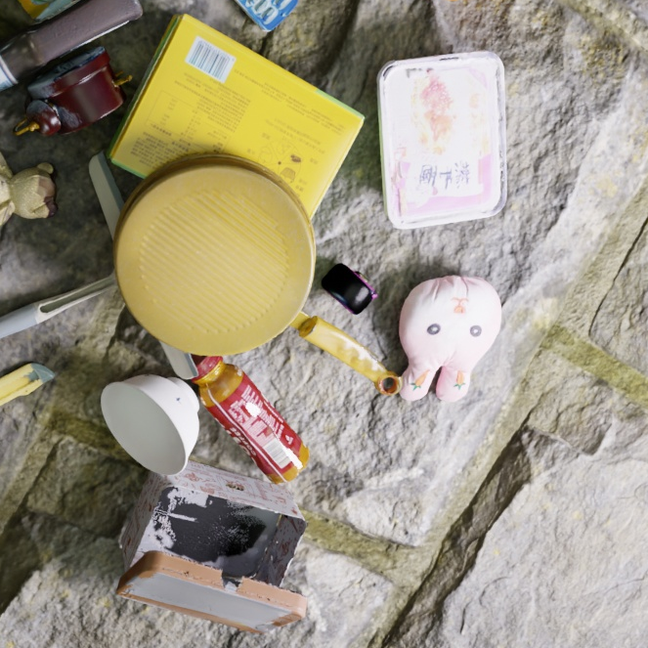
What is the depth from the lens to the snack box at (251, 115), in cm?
89.4
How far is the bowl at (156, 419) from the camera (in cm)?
95.0
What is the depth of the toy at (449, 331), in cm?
102.0
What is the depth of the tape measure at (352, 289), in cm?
97.1
